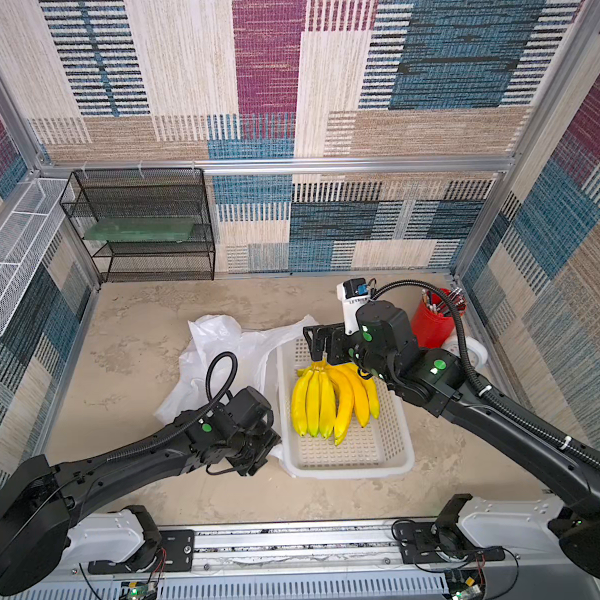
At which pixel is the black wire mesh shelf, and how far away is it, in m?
(137, 230), 0.958 m
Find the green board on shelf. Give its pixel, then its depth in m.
(105, 230), 1.009 m
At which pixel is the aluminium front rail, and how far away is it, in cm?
(316, 560), 73.8 cm
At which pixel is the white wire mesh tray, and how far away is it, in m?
(16, 264), 0.722 m
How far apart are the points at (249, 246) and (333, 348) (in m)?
0.633
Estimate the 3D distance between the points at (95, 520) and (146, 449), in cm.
14.7
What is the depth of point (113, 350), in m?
1.069
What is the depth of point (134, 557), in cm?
63.8
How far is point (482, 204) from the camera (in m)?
1.083
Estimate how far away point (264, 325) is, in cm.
111.0
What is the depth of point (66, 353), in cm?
110.1
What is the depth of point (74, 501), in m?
0.428
